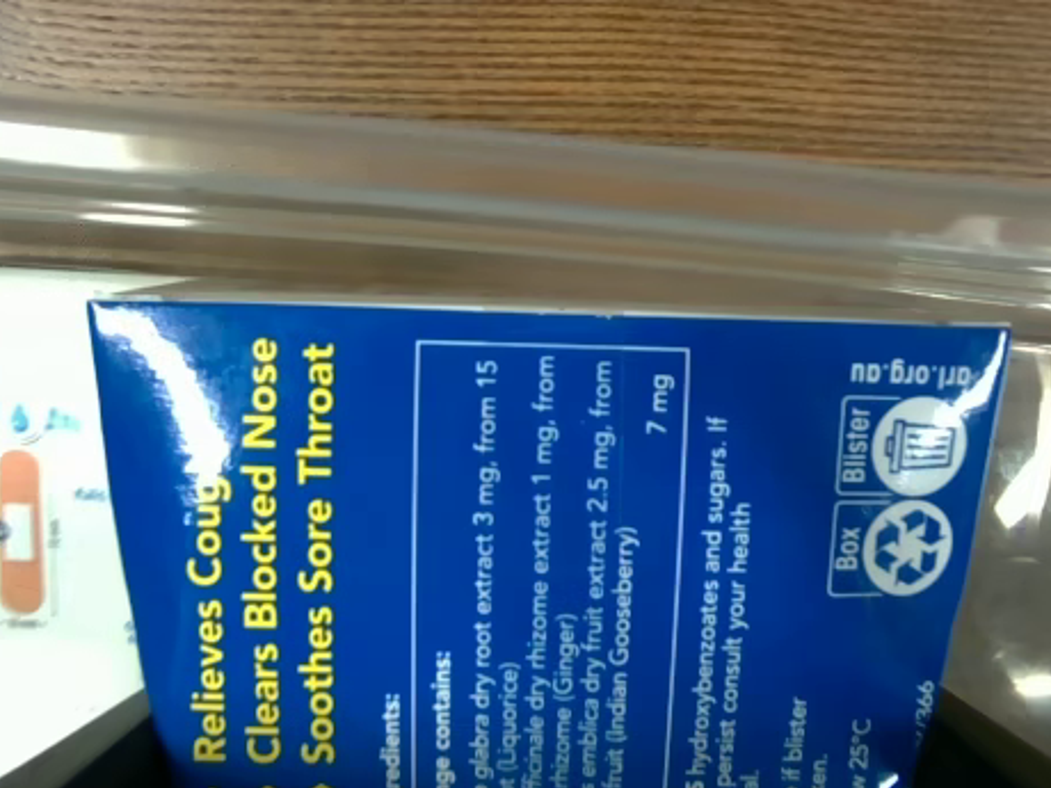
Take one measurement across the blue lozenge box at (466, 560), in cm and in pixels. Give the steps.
Real size ≈ 7.6 cm
Edges: (124, 560), (967, 560)
Size in the image = 967 − 124 = 843 px
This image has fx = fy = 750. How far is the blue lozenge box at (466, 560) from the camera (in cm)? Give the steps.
Depth = focal length × real size / size in the image = 750 × 7.6 / 843 = 6.8 cm
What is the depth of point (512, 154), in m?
0.148
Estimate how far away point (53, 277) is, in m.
0.096
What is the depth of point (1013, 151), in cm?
15.1
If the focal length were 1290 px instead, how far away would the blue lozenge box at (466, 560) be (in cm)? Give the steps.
Depth = focal length × real size / size in the image = 1290 × 7.6 / 843 = 11.6 cm
